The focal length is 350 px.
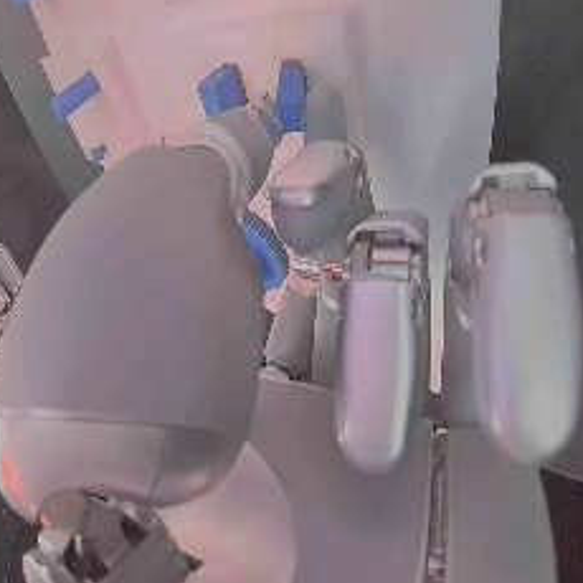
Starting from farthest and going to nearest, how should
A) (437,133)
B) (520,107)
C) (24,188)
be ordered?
(24,188) → (437,133) → (520,107)

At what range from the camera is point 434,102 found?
0.369ft

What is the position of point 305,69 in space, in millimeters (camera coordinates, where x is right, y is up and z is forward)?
(7, 71, 125)

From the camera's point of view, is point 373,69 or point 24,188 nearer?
point 373,69

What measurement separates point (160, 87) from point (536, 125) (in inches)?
8.01

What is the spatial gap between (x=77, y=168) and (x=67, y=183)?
0.123 m

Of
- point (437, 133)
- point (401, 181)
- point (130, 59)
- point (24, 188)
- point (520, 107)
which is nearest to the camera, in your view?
point (520, 107)

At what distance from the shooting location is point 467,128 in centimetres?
11.2

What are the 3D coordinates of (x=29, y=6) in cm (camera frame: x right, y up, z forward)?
(-28.8, 23.4, 24.4)

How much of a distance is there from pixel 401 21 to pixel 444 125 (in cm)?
3.5

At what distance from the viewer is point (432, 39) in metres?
0.097

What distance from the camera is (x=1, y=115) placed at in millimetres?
789

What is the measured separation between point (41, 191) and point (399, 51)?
1406mm

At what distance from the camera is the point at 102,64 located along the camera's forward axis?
0.208 m

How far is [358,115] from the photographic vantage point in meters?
0.129

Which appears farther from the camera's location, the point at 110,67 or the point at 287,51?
the point at 110,67

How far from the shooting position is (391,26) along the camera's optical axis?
101 millimetres

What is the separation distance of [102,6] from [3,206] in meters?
1.201

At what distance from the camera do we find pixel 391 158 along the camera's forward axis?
13.9 centimetres

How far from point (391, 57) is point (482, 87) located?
1.34 inches

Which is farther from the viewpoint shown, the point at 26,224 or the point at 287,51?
the point at 26,224

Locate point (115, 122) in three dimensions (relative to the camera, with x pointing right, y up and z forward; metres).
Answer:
(-0.146, 0.107, 0.243)

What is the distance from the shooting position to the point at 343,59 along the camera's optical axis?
0.115 metres
